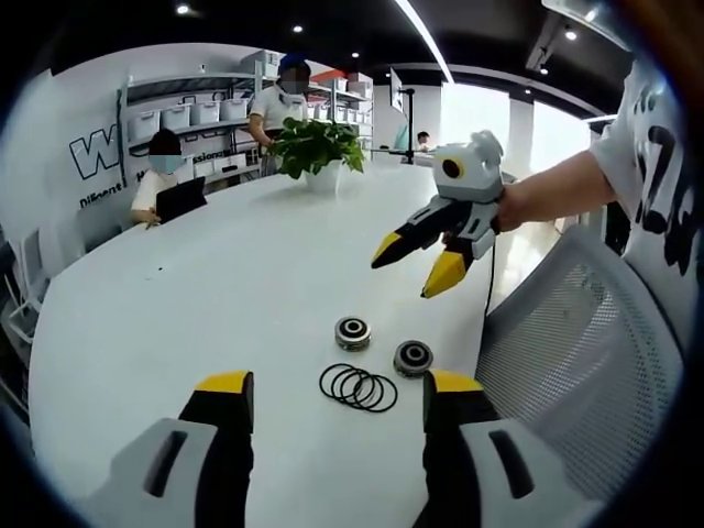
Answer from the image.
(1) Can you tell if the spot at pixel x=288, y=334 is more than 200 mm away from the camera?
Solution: Yes
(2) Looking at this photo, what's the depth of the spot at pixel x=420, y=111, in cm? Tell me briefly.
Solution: The spot at pixel x=420, y=111 is at a depth of 411.8 cm.
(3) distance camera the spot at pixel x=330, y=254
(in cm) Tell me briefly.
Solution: The spot at pixel x=330, y=254 sits 44.6 cm from the camera.
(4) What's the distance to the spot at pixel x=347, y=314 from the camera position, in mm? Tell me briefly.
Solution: The spot at pixel x=347, y=314 sits 308 mm from the camera.
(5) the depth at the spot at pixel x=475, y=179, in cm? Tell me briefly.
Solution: From the viewpoint of this photo, the spot at pixel x=475, y=179 is 20.7 cm away.
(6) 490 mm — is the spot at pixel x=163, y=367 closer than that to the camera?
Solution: Yes
